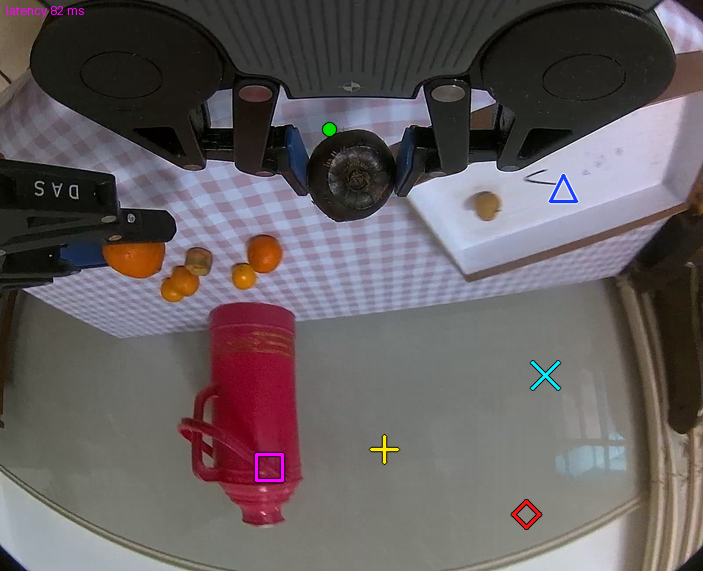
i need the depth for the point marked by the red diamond Measured from the camera, the point marked by the red diamond is 42.7cm away.
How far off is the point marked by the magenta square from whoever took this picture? The point marked by the magenta square has a depth from the camera of 39.2cm.
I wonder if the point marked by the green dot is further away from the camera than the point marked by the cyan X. no
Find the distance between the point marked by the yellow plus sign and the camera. The distance between the lens and the point marked by the yellow plus sign is 52.4cm.
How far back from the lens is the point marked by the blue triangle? The point marked by the blue triangle is at a depth of 28.9cm.
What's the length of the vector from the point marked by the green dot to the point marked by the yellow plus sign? The direct distance between the point marked by the green dot and the point marked by the yellow plus sign works out to 52.8cm.
